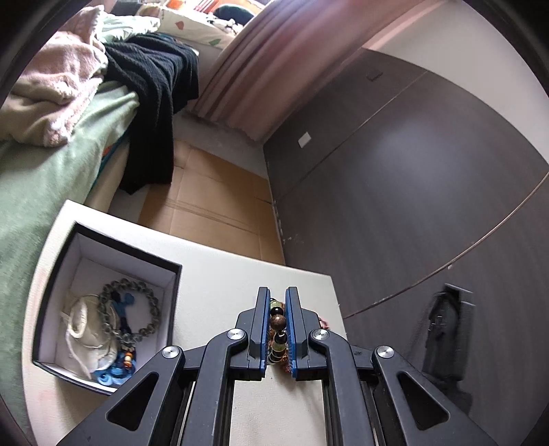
Question: Report the depth value at the point at (336,218). (Unit: inches)
Answer: 33.0 inches

Question: Estimate the camera's range to the point at (137,159). (Unit: inches)
Answer: 20.7 inches

Question: Is the point at (108,259) nearer the camera than the point at (196,304), or is it the reverse?
Answer: the point at (108,259)

